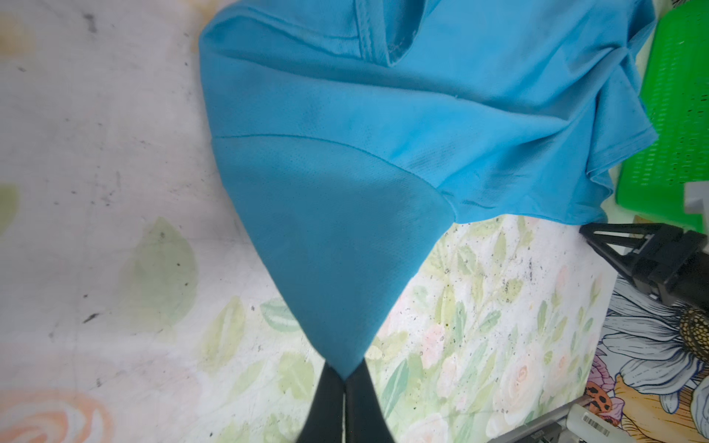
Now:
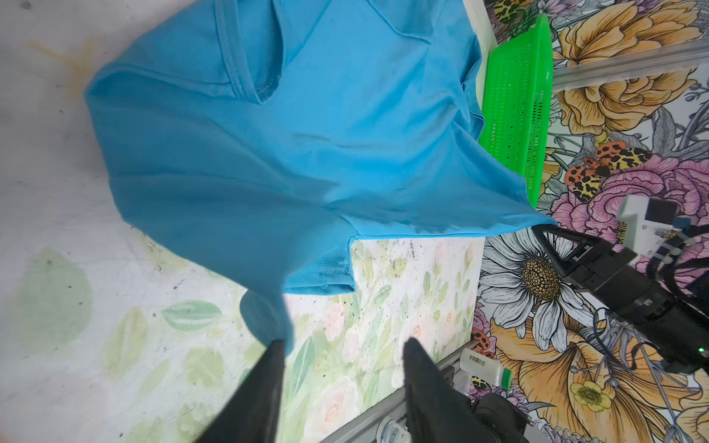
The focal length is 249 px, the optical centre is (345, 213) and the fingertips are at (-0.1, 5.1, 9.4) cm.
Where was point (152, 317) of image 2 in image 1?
[251, 310]
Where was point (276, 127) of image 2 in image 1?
[401, 91]
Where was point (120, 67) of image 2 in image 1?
[240, 10]
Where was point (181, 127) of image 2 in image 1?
[297, 86]
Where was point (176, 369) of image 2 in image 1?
[268, 373]
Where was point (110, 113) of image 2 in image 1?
[222, 63]
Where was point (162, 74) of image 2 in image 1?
[284, 22]
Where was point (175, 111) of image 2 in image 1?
[292, 68]
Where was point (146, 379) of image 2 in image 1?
[238, 379]
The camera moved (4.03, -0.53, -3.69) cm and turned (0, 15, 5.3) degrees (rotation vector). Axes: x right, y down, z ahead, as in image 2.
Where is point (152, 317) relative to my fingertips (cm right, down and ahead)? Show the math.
Same point in image 1: (251, 310)
Lens distortion: small
Without the rotation = (251, 310) rotated by (0, -15, -5.3) degrees = (178, 337)
Parallax in x = 178 − 152 = 26 px
Pixels from centre = 178 − 345 = -167 px
Depth = (focal length × move right − pixels from centre × move ahead) ÷ parallax = (249 × 4.03 − (-167) × (-3.69)) ÷ 26 = (1003.47 − 616.23) ÷ 26 = 387.24 ÷ 26 = 14.9 cm
Right of the camera ≈ -11.6 cm
Down from the camera ≈ 5.8 cm
Offset = (right, down, depth) − fingertips = (-11.6, 5.8, 14.9) − (-0.1, 5.1, 9.4) = (-11.5, 0.7, 5.5) cm
Between the fingers? no
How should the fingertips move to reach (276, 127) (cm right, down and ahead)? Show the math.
Same point in image 1: (401, 91)
Lens distortion: small
Without the rotation = (401, 91) rotated by (0, -15, -5.3) degrees = (324, 92)
Parallax in x = 324 − 276 = 48 px
Pixels from centre = 324 − 345 = -21 px
Depth = (focal length × move right − pixels from centre × move ahead) ÷ parallax = (249 × 4.03 − (-21) × (-3.69)) ÷ 48 = (1003.47 − 77.49) ÷ 48 = 925.98 ÷ 48 = 19.3 cm
Right of the camera ≈ -5.3 cm
Down from the camera ≈ -6.2 cm
Offset = (right, down, depth) − fingertips = (-5.3, -6.2, 19.3) − (-0.1, 5.1, 9.4) = (-5.2, -11.3, 9.9) cm
Between the fingers? no
